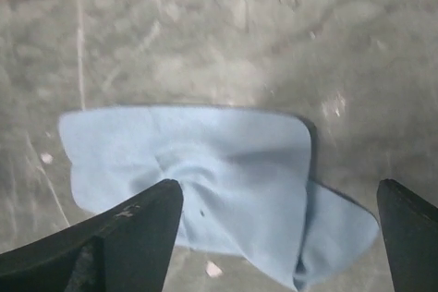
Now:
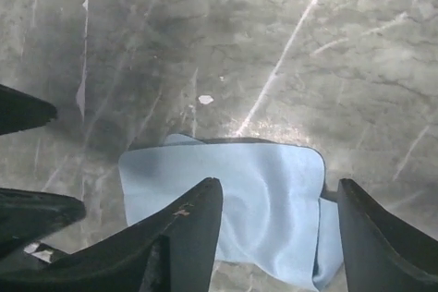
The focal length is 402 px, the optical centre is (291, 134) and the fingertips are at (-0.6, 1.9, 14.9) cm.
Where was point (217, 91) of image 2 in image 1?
[51, 147]
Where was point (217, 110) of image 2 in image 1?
[60, 165]
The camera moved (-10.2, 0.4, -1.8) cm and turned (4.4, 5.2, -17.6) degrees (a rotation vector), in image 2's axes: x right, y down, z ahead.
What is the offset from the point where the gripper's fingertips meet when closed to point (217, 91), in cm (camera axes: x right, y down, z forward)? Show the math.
Same point in image 1: (51, 147)
Lens distortion: small
Without the rotation = (51, 147) rotated by (-4.4, -5.2, 17.6) degrees = (3, 96)
Shift in x = 3 - 217 = -214 px
Pixels from centre = 3 - 291 = -288 px
Depth = (focal length * move right - pixels from centre * move ahead) / shift = (402 * (-10.2) - (-288) * (-1.8)) / (-214) = (-4100.4 - 518.4) / (-214) = -4618.8 / (-214) = 21.6 cm
Right of the camera = (x - centre x) * depth / focal length = (217 - 291) * 21.6 / 402 = -4.0 cm
Down from the camera = (y - centre y) * depth / focal length = (91 - 134) * 21.6 / 402 = -2.3 cm
Offset = (right, down, depth) - fingertips = (-4.0, -2.3, 21.6) - (-0.6, 1.9, 14.9) = (-3.4, -4.2, 6.7) cm
Between the fingers? no
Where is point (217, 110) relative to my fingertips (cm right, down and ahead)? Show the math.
Same point in image 1: (60, 165)
Lens distortion: small
Without the rotation = (60, 165) rotated by (-4.4, -5.2, 17.6) degrees = (5, 117)
Shift in x = 5 - 217 = -212 px
Pixels from centre = 5 - 291 = -286 px
Depth = (focal length * move right - pixels from centre * move ahead) / shift = (402 * (-10.2) - (-286) * (-1.8)) / (-212) = (-4100.4 - 514.8) / (-212) = -4615.2 / (-212) = 21.8 cm
Right of the camera = (x - centre x) * depth / focal length = (217 - 291) * 21.8 / 402 = -4.0 cm
Down from the camera = (y - centre y) * depth / focal length = (110 - 134) * 21.8 / 402 = -1.3 cm
Offset = (right, down, depth) - fingertips = (-4.0, -1.3, 21.8) - (-0.6, 1.9, 14.9) = (-3.4, -3.2, 6.9) cm
Between the fingers? no
